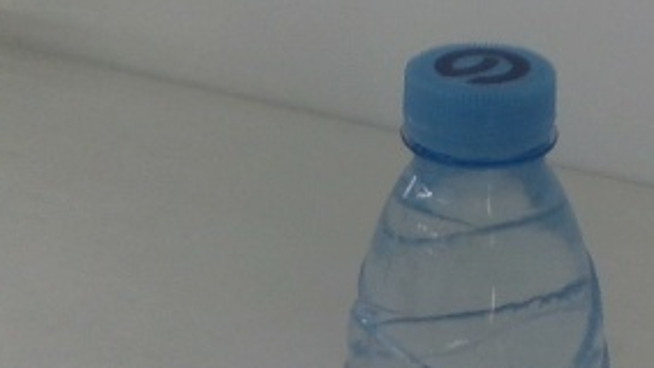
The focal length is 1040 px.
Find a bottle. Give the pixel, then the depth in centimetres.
(479, 355), 21.7 centimeters

